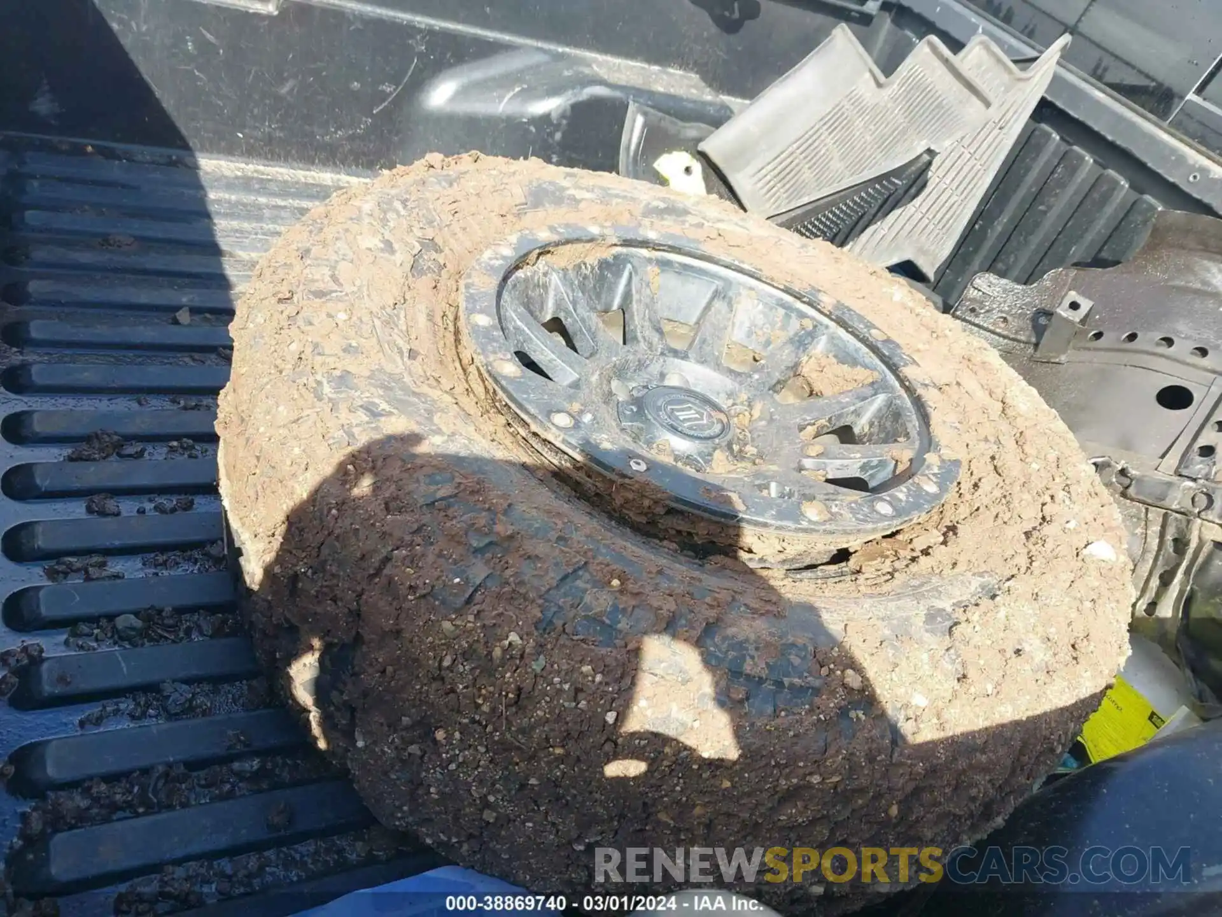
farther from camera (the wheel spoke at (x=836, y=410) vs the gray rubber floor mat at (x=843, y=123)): The gray rubber floor mat.
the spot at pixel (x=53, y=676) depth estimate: 97.2cm.
